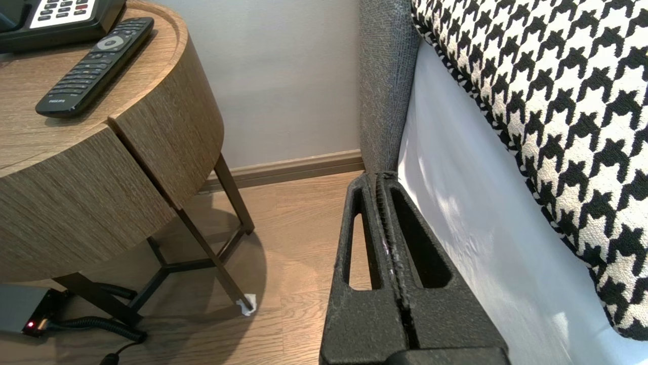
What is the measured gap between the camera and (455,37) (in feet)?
0.902

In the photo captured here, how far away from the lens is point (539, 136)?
0.689 ft

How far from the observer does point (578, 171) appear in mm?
190

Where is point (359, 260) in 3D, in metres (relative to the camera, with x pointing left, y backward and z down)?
(-0.076, -0.769, 0.181)

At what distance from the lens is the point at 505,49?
0.754 feet

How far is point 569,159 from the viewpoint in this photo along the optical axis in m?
0.193

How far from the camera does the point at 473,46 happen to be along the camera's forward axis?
0.257 meters

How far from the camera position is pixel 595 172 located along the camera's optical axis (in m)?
0.181

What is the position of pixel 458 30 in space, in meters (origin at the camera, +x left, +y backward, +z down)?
(-0.111, -0.272, -0.128)

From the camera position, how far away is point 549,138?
20.4 cm

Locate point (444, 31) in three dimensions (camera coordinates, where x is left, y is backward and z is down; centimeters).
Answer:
(-10.5, -29.0, -13.5)

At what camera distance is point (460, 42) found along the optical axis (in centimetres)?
27.0
